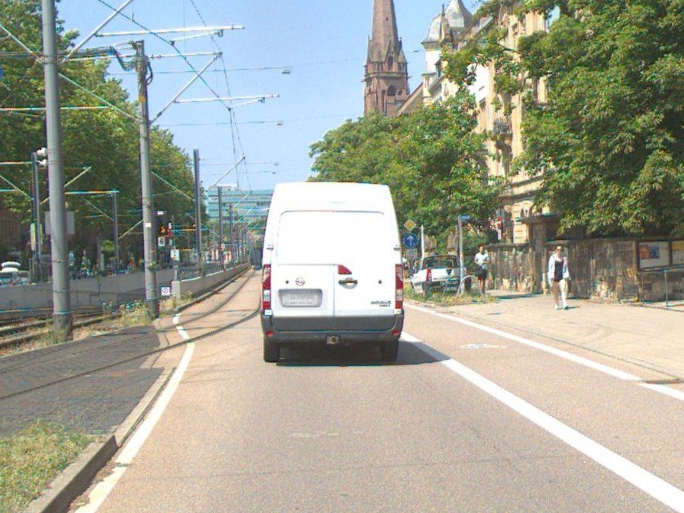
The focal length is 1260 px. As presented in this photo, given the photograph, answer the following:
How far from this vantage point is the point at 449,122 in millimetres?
40371

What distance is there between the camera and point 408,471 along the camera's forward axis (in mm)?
9051

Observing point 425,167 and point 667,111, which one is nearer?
point 667,111

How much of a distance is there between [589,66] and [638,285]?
19.2 ft

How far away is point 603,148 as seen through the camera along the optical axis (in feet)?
109

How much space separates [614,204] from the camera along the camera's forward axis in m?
33.3

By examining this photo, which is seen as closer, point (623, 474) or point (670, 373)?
point (623, 474)

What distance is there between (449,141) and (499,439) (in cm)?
3124

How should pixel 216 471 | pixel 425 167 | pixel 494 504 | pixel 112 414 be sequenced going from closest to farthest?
pixel 494 504, pixel 216 471, pixel 112 414, pixel 425 167

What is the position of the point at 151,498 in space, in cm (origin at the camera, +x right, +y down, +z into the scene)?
(-121, 147, 827)

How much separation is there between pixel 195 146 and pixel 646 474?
195ft

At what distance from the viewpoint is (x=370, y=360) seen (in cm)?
1784

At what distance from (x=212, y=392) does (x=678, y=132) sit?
882 inches

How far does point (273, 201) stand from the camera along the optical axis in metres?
17.6

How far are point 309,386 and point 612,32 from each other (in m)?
23.2

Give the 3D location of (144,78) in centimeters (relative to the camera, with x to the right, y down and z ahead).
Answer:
(-556, -482, 3687)

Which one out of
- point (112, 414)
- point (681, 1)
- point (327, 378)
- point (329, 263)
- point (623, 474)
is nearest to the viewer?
point (623, 474)

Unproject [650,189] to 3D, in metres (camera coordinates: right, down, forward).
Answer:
(9.53, -1.98, 38.32)

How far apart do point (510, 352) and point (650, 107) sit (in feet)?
50.6

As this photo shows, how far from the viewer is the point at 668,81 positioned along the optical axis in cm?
3155

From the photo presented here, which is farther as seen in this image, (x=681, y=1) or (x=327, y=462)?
(x=681, y=1)

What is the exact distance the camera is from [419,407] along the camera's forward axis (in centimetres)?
1265

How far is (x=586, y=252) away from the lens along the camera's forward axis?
3768cm
